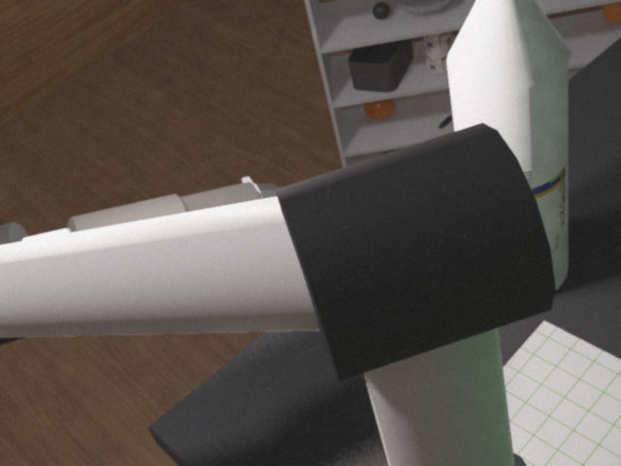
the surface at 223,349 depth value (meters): 2.06
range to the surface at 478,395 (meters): 0.35
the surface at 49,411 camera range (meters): 2.03
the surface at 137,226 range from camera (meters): 0.43
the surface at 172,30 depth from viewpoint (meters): 3.14
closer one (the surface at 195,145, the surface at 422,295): surface at 422,295
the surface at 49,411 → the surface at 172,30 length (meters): 1.57
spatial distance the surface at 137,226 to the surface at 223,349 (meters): 1.65
